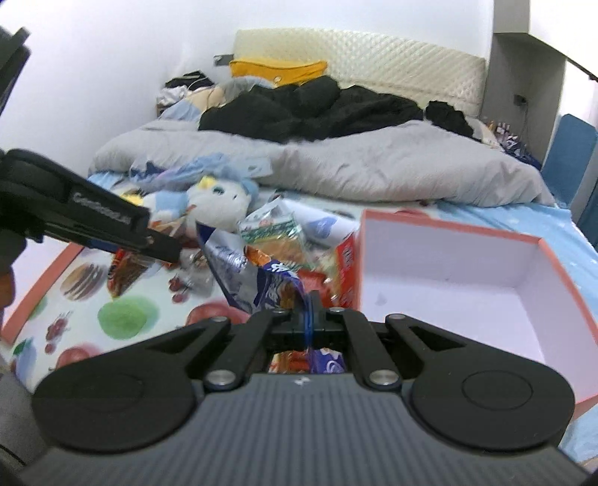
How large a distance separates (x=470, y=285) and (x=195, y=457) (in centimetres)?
50.1

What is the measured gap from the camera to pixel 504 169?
618 mm

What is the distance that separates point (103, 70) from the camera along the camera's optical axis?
1016 millimetres

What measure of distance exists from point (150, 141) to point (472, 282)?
90.5 cm

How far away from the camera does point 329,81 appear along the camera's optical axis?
0.863m

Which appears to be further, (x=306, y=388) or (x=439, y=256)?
(x=439, y=256)

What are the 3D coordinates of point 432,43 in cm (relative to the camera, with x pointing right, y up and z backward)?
(89.9, 130.8, -144.3)

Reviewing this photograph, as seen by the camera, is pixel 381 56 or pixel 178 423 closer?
pixel 178 423

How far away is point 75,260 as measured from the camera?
41.5 cm

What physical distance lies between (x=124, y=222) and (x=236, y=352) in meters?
0.086

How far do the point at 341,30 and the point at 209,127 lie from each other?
1.326 meters

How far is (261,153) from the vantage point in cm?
61.9

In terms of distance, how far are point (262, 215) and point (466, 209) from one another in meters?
0.506

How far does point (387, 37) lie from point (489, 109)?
35.45 inches

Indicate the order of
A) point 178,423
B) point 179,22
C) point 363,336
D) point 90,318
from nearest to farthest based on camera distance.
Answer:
point 178,423 → point 363,336 → point 90,318 → point 179,22

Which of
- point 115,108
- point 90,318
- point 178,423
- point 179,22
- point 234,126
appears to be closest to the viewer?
point 178,423

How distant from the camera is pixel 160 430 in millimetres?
36

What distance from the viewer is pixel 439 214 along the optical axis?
0.597m

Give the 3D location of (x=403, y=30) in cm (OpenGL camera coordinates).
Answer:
(68.4, 138.0, -144.1)

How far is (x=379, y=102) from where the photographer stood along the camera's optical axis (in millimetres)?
809

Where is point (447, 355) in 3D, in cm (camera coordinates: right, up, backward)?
(3.7, -3.2, -6.0)

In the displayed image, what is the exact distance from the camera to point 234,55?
1.684 metres

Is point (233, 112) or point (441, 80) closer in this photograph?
point (233, 112)
